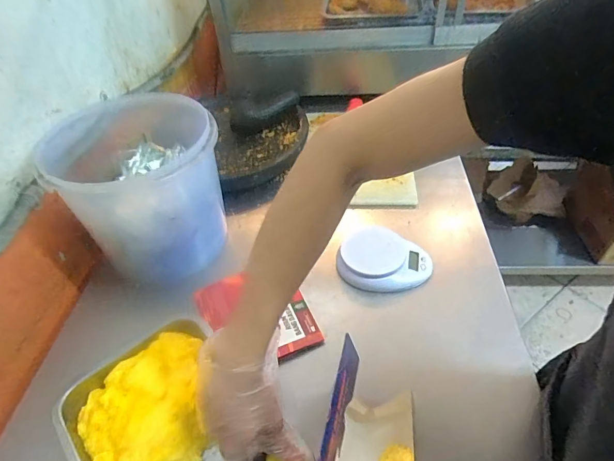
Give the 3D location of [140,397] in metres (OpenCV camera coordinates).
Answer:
(-0.205, 0.206, 0.492)

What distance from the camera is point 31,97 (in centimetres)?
59.5

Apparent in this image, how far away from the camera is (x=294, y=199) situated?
0.37 m

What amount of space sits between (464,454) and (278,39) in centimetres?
93.5

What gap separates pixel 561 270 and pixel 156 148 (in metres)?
1.53

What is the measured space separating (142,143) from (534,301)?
61.72 inches

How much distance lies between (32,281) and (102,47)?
0.43 metres

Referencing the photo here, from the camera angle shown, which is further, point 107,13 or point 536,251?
point 536,251

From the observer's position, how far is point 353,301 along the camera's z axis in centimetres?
64.3

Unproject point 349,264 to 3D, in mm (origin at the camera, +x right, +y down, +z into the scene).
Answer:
(70, 56, 655)

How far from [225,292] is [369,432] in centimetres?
31.0

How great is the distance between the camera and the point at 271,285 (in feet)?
1.23

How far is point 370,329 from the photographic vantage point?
0.61 metres

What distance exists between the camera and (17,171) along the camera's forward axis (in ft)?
1.88

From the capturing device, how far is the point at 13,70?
0.57 metres

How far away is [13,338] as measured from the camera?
0.59 meters

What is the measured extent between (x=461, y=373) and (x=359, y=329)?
153 millimetres

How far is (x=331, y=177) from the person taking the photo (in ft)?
1.23

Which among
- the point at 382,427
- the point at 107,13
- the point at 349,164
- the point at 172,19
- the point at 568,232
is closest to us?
the point at 349,164

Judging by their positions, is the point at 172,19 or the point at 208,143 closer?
the point at 208,143

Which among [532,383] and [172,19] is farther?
[172,19]

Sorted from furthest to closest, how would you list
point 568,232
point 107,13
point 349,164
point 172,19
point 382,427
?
1. point 568,232
2. point 172,19
3. point 107,13
4. point 382,427
5. point 349,164

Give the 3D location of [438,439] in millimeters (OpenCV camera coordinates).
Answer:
(168, 268, 514)
